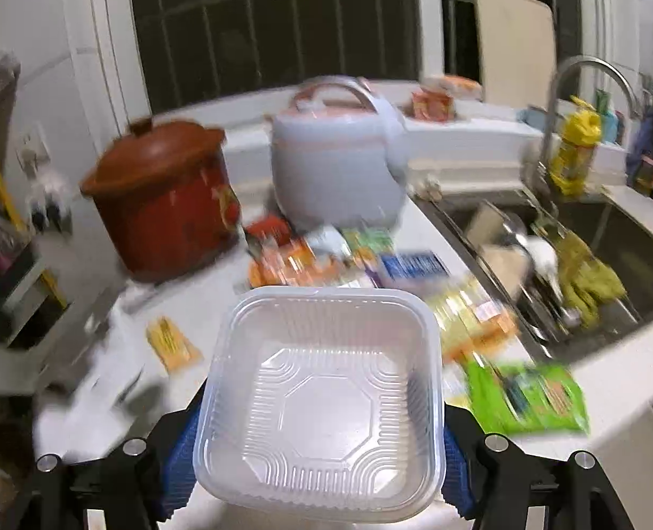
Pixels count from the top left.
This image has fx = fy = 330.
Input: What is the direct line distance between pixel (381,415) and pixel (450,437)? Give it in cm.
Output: ~2.9 cm.
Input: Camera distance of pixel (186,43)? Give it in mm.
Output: ~538 mm.
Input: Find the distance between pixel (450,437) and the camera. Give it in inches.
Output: ~3.1 in.
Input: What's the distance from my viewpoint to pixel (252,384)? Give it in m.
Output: ~0.114 m.
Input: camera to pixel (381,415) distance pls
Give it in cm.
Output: ~10.3 cm.
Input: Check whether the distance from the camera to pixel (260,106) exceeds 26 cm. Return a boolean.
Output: True
